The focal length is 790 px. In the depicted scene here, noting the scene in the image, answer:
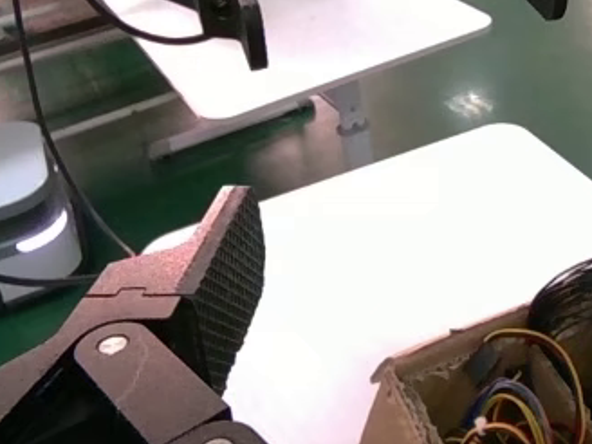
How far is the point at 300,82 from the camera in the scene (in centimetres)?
139.4

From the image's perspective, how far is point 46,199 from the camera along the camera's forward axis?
1.818 m

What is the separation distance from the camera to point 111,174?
231.4cm

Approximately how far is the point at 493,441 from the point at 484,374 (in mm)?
56

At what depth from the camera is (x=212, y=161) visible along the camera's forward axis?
229.8 cm

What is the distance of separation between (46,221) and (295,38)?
68.2 cm

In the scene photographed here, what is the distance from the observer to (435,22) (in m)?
1.571

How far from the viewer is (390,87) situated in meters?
2.398

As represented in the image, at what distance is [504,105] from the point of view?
2205mm

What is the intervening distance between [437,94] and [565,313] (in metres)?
1.913

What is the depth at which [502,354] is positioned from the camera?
0.477m

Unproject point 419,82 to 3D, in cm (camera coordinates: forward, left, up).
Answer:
(239.1, -38.3, 43.2)

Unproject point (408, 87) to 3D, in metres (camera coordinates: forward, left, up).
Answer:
(2.376, -0.347, 0.411)

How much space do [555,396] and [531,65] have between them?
206.2cm

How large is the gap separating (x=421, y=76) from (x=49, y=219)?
1165mm

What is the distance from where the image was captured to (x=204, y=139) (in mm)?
2397

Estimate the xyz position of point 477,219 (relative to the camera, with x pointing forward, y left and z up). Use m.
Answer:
(0.983, -0.231, 0.003)
